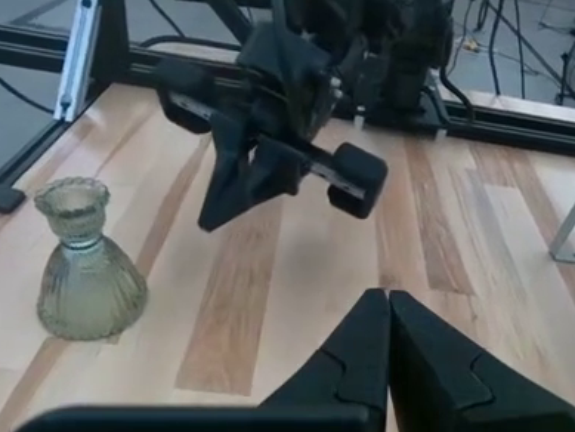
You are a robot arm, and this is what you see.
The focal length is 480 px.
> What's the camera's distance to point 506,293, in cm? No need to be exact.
38 cm
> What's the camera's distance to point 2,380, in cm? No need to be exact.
29 cm
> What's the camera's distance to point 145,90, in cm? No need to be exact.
59 cm
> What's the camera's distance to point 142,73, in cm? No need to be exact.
60 cm
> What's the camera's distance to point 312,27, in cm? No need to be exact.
34 cm
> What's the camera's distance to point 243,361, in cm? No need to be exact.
31 cm
